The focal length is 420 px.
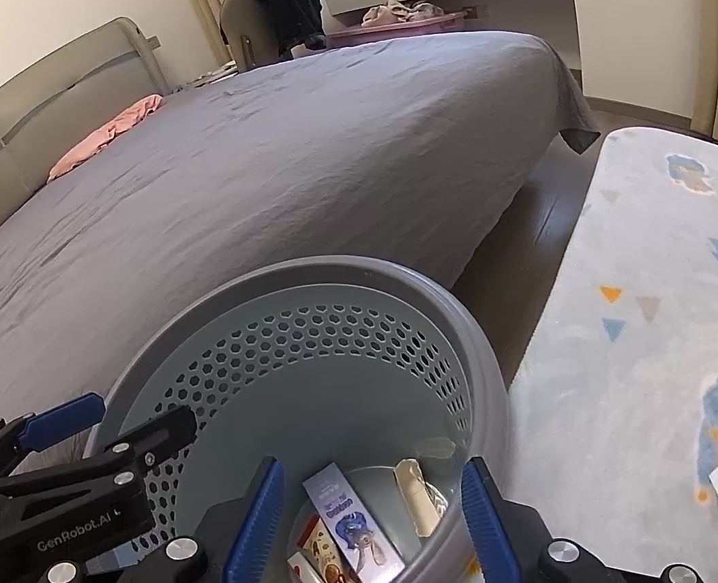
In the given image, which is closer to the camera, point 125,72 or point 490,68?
point 490,68

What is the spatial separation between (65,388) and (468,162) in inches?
22.98

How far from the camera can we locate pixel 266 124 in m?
0.617

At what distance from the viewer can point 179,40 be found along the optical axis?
2.176 metres

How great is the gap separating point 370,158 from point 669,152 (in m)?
0.340

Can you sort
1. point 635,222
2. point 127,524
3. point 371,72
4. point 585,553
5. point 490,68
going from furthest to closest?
point 371,72 > point 490,68 > point 635,222 > point 127,524 > point 585,553

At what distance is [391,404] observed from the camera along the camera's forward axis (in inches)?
13.64

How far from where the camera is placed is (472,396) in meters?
0.179

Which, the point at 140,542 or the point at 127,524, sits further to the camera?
the point at 140,542

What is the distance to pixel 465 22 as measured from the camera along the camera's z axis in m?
2.067

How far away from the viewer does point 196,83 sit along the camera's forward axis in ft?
6.868

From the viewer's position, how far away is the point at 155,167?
0.673 m

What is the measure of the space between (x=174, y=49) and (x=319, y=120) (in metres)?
2.373

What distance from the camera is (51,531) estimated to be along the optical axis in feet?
0.272

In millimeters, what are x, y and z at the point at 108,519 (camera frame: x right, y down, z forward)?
(-79, 65, 98)

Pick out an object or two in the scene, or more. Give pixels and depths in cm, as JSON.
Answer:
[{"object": "light blue blanket", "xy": [676, 263], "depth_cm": 23.1}]

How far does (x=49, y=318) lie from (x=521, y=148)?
813 millimetres

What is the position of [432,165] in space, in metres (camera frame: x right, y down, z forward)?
(0.095, -0.170, 0.535)
